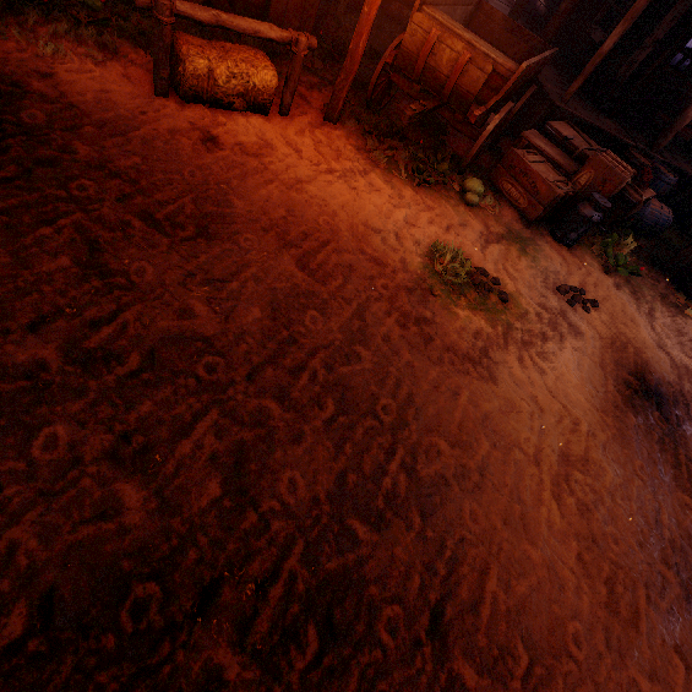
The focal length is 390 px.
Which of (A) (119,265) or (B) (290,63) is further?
(B) (290,63)

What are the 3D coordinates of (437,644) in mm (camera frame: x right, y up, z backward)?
(549, -1785, -2397)

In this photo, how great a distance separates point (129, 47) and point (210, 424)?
4.92 m

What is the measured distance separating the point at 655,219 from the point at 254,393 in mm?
8289

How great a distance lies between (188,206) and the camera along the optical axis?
3.56m

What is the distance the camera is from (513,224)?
595 cm

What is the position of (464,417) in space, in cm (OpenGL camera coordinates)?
(104, -62, -345)

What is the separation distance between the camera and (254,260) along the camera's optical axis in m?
3.52

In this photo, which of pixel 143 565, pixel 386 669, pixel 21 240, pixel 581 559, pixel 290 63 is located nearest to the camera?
pixel 143 565

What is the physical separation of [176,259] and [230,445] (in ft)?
5.35

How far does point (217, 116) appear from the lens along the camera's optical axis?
4527 mm

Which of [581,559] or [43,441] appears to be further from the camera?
[581,559]

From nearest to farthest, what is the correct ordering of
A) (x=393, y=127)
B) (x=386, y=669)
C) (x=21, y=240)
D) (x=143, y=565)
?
(x=143, y=565), (x=386, y=669), (x=21, y=240), (x=393, y=127)

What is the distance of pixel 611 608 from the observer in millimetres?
2984

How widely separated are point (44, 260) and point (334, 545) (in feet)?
9.18

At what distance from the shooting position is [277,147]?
466 cm

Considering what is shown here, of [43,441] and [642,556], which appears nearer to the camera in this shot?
[43,441]

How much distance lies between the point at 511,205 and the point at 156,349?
5.80 meters

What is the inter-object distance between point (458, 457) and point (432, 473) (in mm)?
310

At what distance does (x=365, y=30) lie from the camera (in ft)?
15.1

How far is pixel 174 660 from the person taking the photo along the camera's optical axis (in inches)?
75.2

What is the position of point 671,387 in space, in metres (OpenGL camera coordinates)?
(4.14, -0.52, -5.05)

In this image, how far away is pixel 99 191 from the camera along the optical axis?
328 cm
